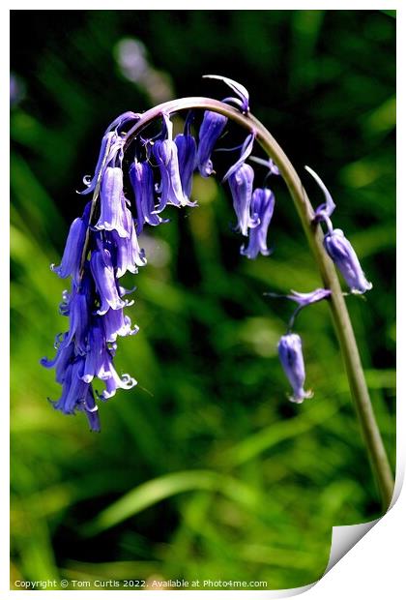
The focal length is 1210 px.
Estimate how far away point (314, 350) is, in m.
0.439
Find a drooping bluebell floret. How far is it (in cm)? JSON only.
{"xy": [339, 245], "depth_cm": 33.7}
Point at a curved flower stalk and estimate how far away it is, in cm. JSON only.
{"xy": [173, 186], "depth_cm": 31.8}
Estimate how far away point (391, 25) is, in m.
0.392
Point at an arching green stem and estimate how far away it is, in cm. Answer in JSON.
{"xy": [322, 265], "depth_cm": 34.5}
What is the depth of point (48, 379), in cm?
44.9
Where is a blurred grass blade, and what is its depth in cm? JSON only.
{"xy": [152, 496], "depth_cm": 43.0}
